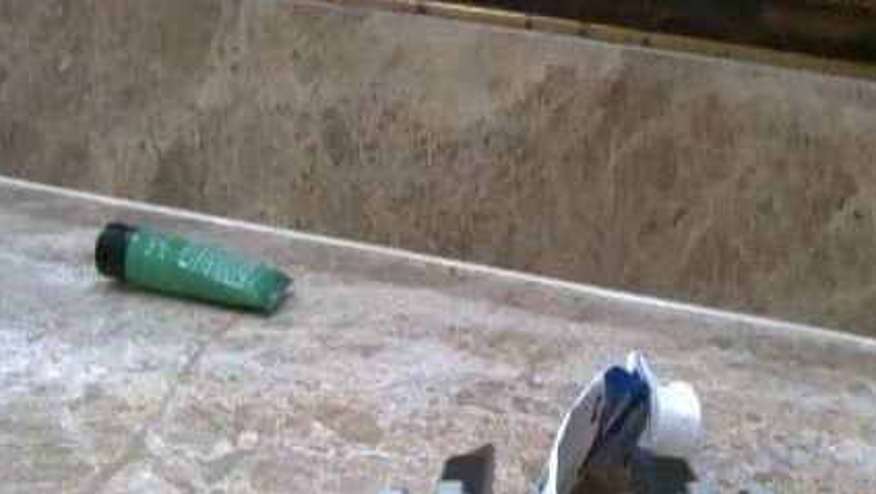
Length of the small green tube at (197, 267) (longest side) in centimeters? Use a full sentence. The real-world length of the small green tube at (197, 267) comes to approximately 10.4 centimetres.
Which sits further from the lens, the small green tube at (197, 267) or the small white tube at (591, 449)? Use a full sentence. Of the small white tube at (591, 449) and the small green tube at (197, 267), the more distant from the viewpoint is the small green tube.
